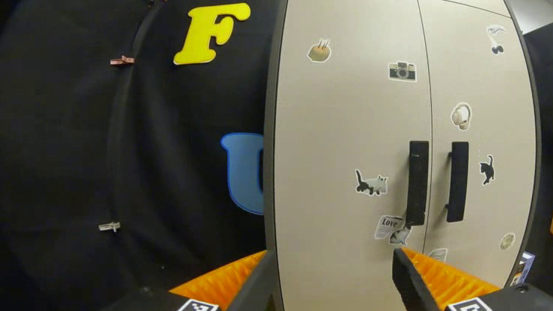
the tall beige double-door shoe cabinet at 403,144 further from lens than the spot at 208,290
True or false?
true
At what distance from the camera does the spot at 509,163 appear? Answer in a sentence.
The estimated depth of the spot at 509,163 from the camera is 28.7 cm.
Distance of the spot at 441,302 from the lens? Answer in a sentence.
Relative to the camera, the spot at 441,302 sits at a depth of 6.7 cm.
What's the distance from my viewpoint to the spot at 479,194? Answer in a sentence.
The image puts the spot at 479,194 at a depth of 30.7 cm.
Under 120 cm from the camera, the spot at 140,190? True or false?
true
